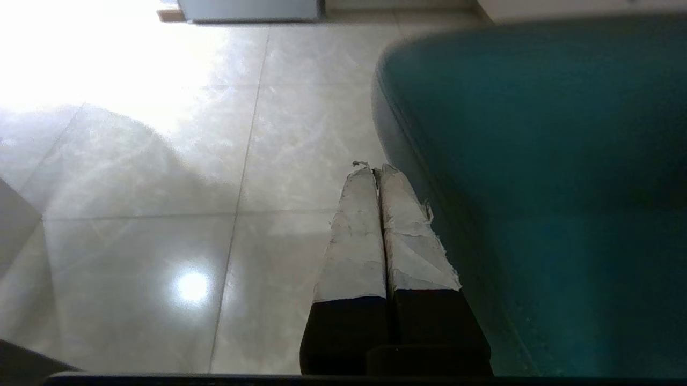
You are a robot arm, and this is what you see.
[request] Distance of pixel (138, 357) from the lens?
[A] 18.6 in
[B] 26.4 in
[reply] B
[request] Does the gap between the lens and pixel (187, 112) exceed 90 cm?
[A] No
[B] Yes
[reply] B
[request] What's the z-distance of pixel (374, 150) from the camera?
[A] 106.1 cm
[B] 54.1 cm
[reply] A
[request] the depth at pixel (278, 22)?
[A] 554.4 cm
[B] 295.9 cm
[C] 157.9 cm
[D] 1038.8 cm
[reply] C
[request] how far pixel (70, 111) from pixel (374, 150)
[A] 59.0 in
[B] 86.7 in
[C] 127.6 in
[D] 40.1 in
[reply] D
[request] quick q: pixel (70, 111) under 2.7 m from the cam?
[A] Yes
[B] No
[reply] A
